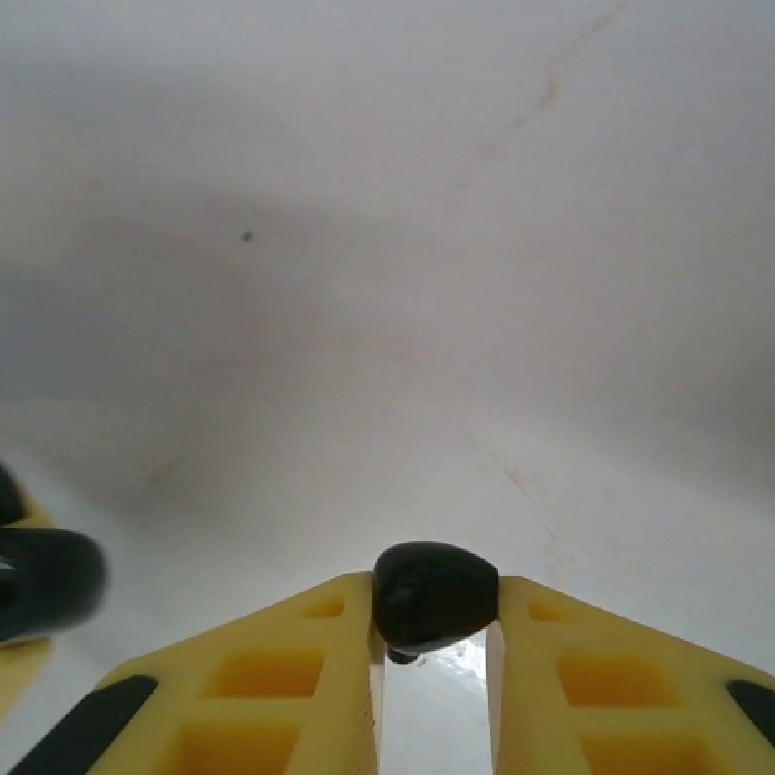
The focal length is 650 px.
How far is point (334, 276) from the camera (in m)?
0.194
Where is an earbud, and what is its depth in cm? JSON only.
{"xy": [433, 594], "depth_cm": 7.8}
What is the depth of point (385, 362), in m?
0.185
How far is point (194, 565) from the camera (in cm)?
21.7
